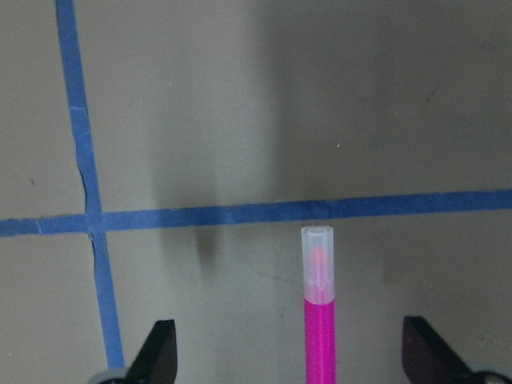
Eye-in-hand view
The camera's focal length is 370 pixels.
**Question:** Is the pen near (317, 238) less than 0.023 m away from the gripper tips or not? (yes/no)
**Answer:** no

